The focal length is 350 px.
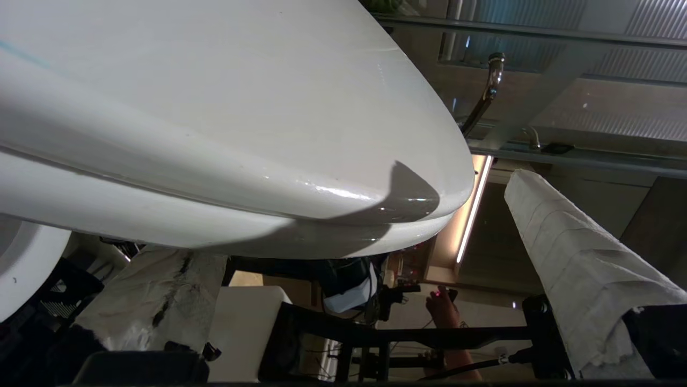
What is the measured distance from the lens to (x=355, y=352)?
43.2cm

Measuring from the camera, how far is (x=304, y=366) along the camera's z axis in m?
0.41

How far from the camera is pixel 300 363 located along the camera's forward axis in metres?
0.40

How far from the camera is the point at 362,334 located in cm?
43.6

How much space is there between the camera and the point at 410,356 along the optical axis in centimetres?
43.4

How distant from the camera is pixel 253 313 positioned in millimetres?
424

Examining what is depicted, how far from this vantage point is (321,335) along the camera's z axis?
1.416 feet

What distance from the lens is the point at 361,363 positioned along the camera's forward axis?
422 mm

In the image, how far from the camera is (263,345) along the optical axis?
38.3 cm
